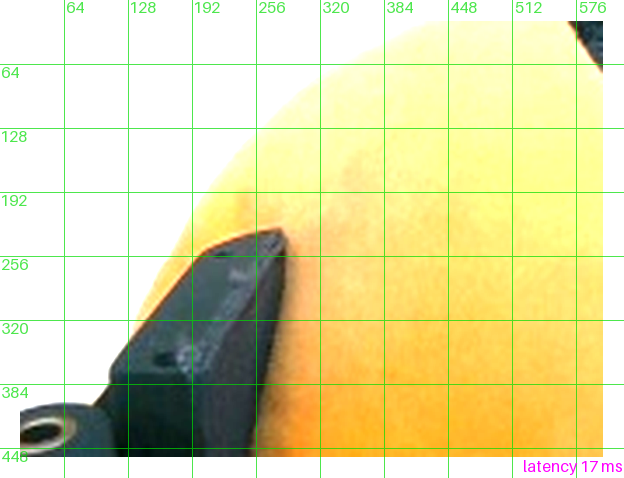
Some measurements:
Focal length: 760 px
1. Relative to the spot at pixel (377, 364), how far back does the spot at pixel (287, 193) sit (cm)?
2 cm
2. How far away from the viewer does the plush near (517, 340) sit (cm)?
8 cm
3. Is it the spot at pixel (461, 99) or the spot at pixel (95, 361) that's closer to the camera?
The spot at pixel (461, 99)
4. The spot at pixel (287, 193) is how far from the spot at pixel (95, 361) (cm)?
10 cm
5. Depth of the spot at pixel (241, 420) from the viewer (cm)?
8 cm
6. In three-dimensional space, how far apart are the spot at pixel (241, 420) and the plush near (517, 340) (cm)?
3 cm
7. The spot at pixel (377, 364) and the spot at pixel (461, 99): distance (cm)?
3 cm
